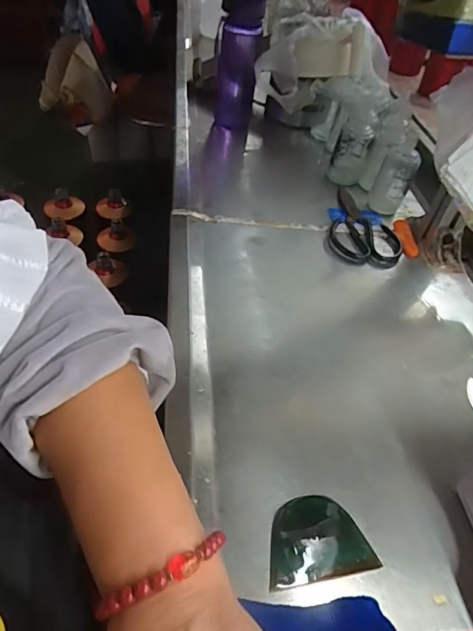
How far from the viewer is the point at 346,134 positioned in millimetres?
777

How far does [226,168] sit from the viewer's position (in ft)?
2.668

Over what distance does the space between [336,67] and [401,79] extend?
513 mm

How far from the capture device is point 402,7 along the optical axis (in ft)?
1.643

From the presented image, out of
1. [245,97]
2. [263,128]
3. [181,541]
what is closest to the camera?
[181,541]

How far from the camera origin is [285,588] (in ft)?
1.079

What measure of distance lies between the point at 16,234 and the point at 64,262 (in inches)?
1.26

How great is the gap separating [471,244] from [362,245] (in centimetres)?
14.0

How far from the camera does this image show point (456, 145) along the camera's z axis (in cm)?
53.5

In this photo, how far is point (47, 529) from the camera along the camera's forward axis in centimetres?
39.1

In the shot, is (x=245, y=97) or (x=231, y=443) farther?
(x=245, y=97)

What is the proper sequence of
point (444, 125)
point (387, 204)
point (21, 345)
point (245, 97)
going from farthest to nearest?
point (245, 97) → point (387, 204) → point (444, 125) → point (21, 345)

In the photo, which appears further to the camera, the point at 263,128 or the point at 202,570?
the point at 263,128

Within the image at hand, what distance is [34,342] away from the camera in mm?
244

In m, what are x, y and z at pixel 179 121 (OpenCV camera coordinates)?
(-0.106, -0.359, 0.832)

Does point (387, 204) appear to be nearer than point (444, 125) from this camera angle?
No

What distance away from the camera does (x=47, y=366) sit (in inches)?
9.36

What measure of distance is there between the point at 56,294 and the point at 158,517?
0.135 m

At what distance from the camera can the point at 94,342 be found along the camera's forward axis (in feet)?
0.814

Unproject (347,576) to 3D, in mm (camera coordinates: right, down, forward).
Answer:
(82, 192, 340)

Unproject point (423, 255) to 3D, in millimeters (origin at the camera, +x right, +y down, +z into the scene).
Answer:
(261, -85, 643)

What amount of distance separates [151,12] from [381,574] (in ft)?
6.416

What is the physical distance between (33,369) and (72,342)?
0.080ft
